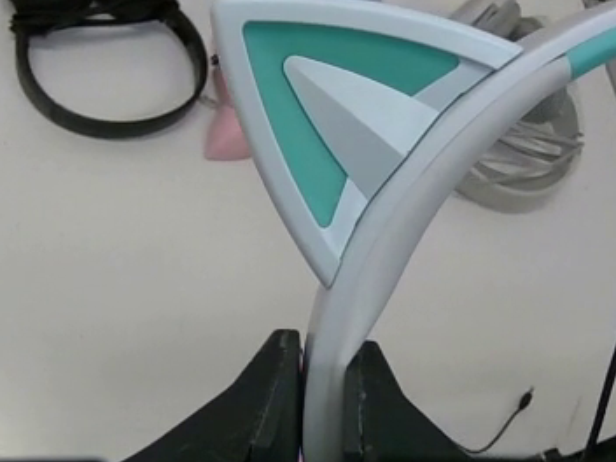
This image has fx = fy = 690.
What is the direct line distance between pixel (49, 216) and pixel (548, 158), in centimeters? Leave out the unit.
49.2
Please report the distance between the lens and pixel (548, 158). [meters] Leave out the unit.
0.719
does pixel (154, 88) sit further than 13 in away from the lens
yes
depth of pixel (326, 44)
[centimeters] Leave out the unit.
11.2
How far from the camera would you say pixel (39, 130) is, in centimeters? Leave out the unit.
54.2
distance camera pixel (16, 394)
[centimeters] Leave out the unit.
46.2
